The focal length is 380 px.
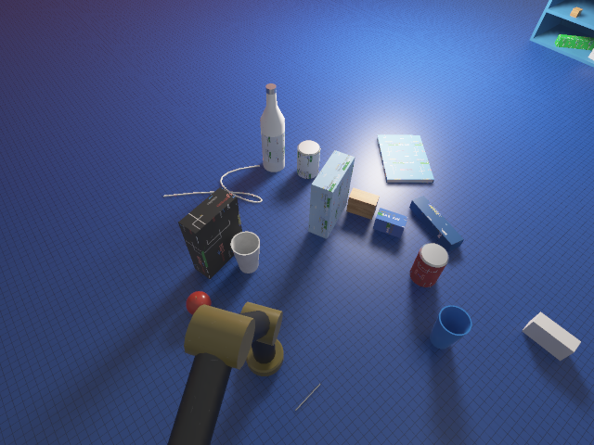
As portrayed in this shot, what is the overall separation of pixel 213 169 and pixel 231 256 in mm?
374

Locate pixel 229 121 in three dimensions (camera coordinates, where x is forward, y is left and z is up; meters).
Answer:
(1.470, 0.258, 0.387)

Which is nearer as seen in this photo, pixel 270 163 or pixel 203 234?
pixel 203 234

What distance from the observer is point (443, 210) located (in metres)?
1.21

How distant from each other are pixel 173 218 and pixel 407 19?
5.539 feet

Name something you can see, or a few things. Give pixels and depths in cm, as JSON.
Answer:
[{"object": "box", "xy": [212, 231], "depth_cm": 93.2}, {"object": "bottle", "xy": [273, 133], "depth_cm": 117.4}, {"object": "block", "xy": [551, 336], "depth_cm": 89.9}, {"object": "book", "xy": [404, 158], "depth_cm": 133.2}]

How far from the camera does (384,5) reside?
214.5cm

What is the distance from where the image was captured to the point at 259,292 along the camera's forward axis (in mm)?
1019

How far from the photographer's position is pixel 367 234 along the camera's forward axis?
1146 millimetres

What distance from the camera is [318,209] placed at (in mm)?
1048

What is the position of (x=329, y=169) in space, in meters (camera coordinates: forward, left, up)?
(1.025, -0.086, 0.143)

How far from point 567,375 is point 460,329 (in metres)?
0.27

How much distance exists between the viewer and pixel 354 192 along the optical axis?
1161 mm

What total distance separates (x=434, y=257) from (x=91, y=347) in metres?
0.87

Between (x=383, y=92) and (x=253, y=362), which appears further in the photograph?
(x=383, y=92)

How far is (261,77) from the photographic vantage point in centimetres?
166.7

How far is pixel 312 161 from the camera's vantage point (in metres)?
1.22
